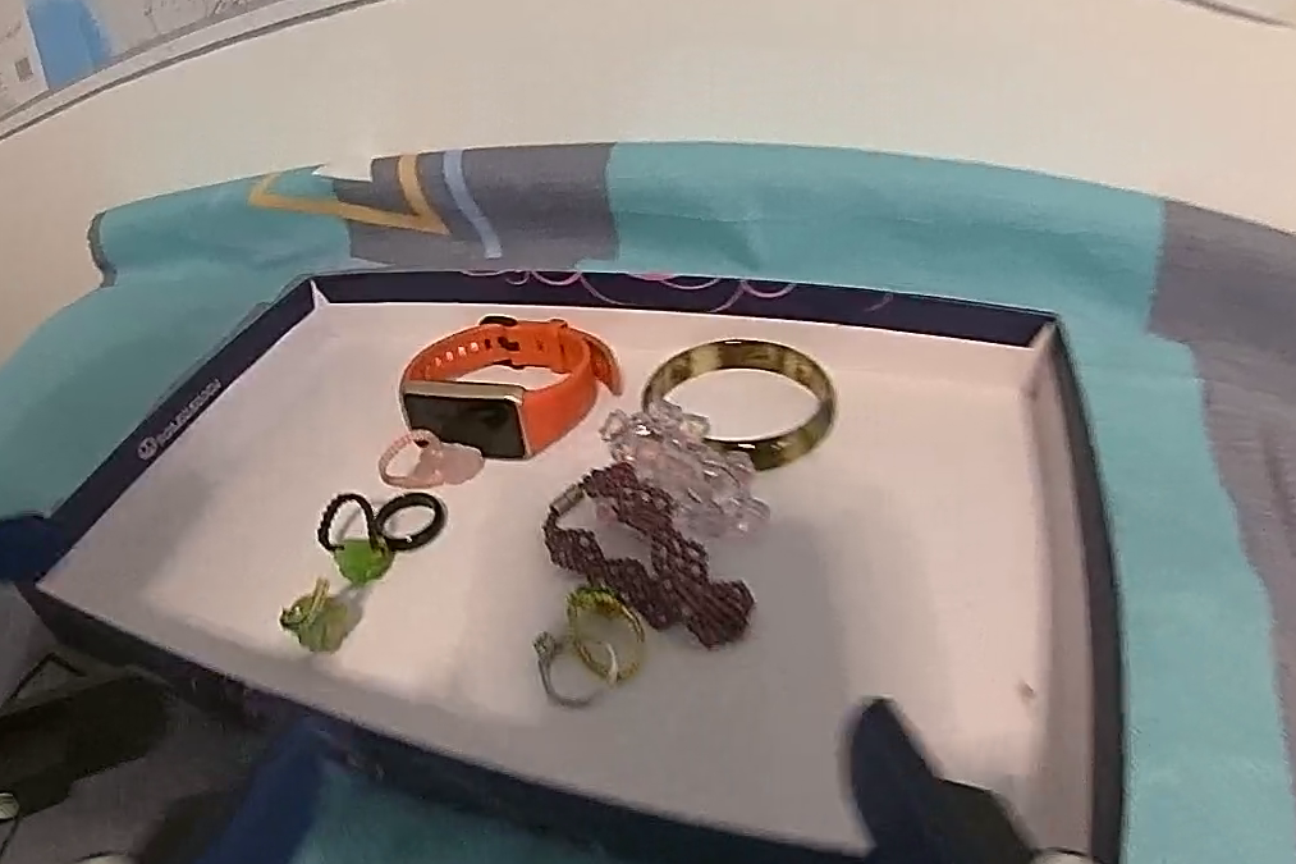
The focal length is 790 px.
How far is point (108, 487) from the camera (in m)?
0.238
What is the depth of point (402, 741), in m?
0.141
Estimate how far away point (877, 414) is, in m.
0.236
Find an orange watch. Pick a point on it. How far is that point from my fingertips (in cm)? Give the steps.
Where the fingertips would meet: pixel (585, 728), depth ≈ 12.9 cm
Orange watch: pixel (508, 421), depth ≈ 23.5 cm
Ahead = object depth - fingertip depth = 23.5 - 12.9 = 10.6 cm
Right of the fingertips ≈ -2.2 cm
Down from the fingertips ≈ -6.4 cm
Distance = √(ahead² + right² + down²) = √(10.6² + (-2.2)² + (-6.4)²) = 12.6 cm
